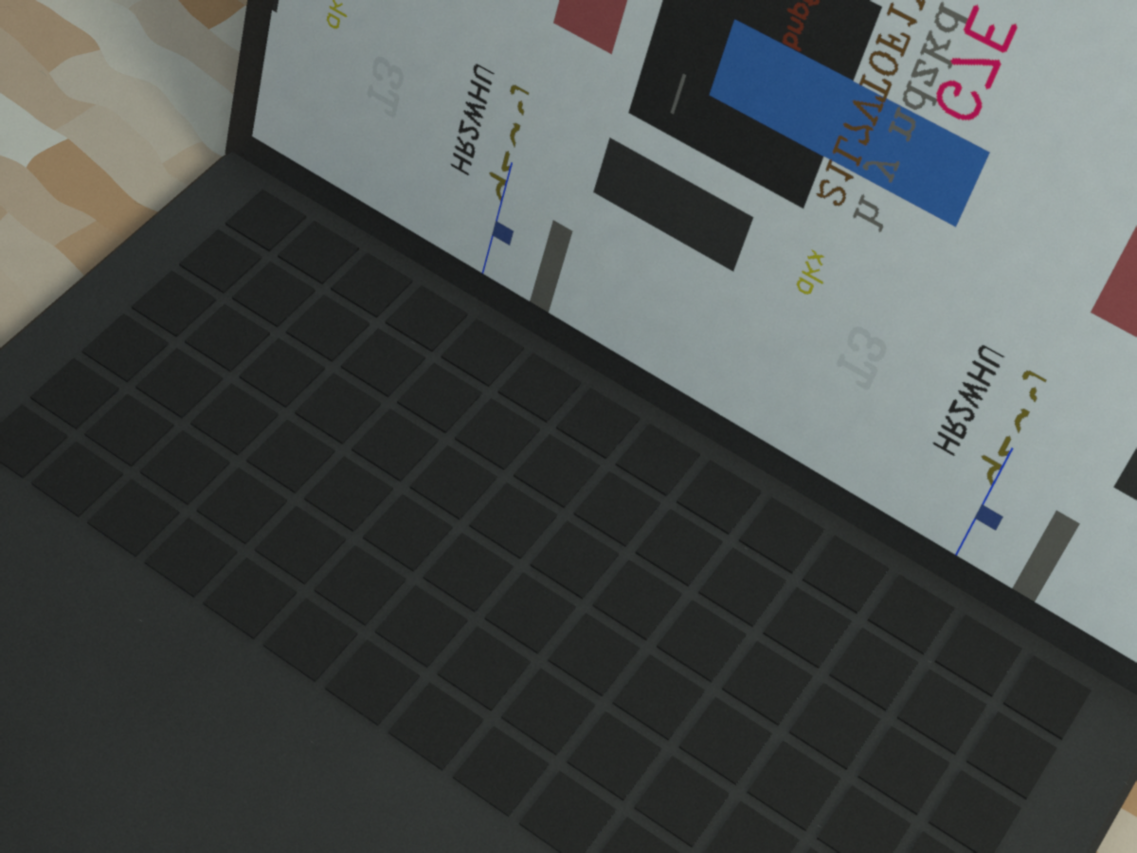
Tell me how far into the scene the laptop at pixel (597, 444) sits, measured from the camera.
A: 0.480m
B: 0.280m
A: 0.480m
For this image, determine the depth of pixel (568, 630).
A: 0.870m
B: 0.449m
B: 0.449m
In three-dimensional space, how far apart are pixel (568, 630) and the laptop at pixel (597, 444)?
A: 0.261m
B: 0.120m
C: 0.055m
C: 0.055m
Pixel (558, 178) — depth?
A: 0.472m
B: 0.146m
C: 0.847m
D: 0.263m
A: 0.472m
